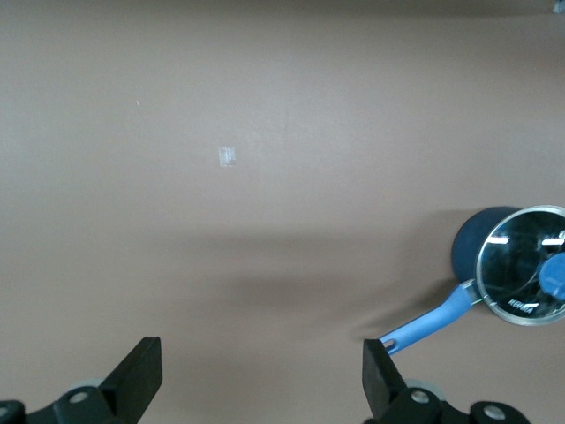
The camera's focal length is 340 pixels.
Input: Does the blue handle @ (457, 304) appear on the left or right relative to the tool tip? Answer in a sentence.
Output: The answer is right.
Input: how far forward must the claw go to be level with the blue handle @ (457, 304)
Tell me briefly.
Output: About 0.307 meters along the axis.
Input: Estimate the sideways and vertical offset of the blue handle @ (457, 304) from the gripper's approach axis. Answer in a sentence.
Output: You'd move 0.252 meters to the right and 0.089 meters down.
